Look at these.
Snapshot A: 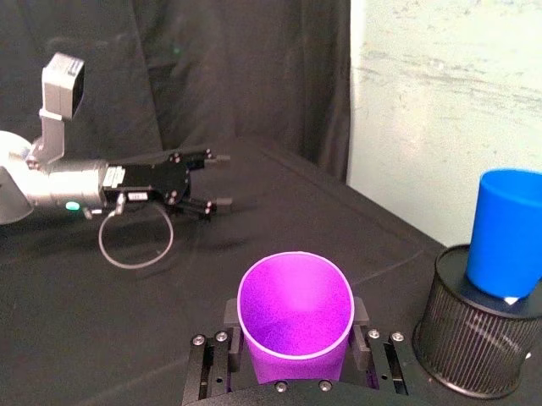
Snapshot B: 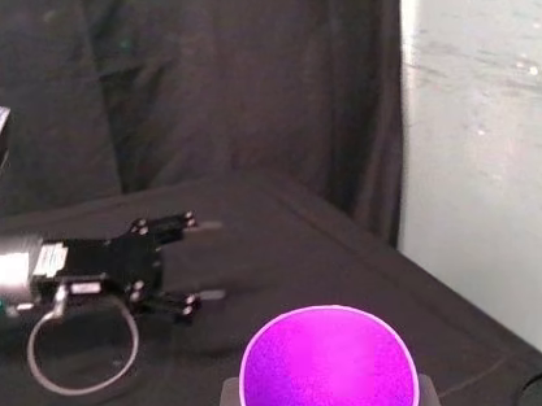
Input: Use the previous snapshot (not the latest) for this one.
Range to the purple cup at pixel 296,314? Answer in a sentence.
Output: The purple cup at pixel 296,314 sits about 17.6 centimetres away.
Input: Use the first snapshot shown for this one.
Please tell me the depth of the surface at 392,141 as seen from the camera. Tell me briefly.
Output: Maybe 86.6 centimetres.
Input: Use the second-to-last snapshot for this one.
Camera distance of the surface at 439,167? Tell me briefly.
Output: Approximately 75.0 centimetres.
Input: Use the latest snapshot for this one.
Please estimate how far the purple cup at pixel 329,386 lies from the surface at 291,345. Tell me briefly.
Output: ~2.2 centimetres
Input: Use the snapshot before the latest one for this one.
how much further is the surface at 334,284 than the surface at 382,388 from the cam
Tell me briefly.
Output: Roughly 4.2 centimetres farther from the camera.
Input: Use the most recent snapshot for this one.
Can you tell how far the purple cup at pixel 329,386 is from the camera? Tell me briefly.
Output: Depth: 17.1 centimetres.
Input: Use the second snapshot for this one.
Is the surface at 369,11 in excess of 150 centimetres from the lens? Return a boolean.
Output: false
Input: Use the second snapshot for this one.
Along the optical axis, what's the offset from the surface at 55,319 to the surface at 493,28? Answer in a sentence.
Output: That's about 22.5 centimetres.
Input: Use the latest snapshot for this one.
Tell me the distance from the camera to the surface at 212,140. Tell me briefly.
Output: 89.2 centimetres or so.
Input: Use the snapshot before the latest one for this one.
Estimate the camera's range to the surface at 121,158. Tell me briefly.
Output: Roughly 78.5 centimetres from the viewpoint.
